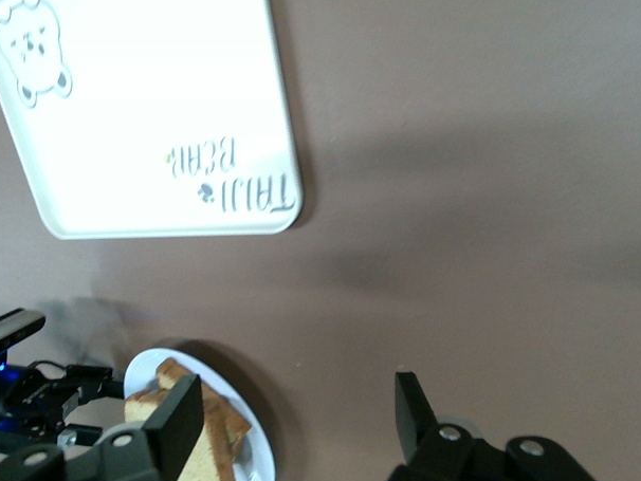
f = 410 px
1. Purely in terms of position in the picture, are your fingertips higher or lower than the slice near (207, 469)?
Higher.
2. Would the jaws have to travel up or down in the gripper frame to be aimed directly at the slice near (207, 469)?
Down.
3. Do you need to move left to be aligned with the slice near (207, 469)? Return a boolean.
True
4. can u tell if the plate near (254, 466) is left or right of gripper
Left.
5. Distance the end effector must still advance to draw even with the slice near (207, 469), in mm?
Approx. 209 mm.
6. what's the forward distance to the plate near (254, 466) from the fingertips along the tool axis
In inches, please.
Approx. 9.9 in.
